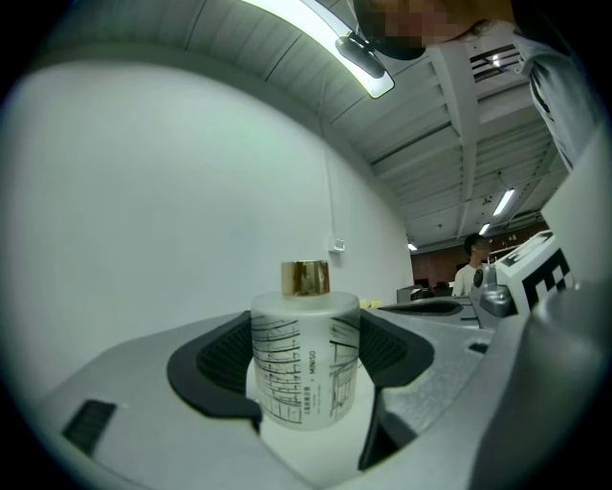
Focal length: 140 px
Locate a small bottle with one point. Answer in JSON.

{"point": [304, 368]}

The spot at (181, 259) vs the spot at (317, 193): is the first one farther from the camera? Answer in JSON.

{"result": false}

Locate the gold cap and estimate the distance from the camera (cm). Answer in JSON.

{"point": [304, 277], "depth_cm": 7.7}

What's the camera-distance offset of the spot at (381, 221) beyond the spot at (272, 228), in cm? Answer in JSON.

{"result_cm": 81.6}

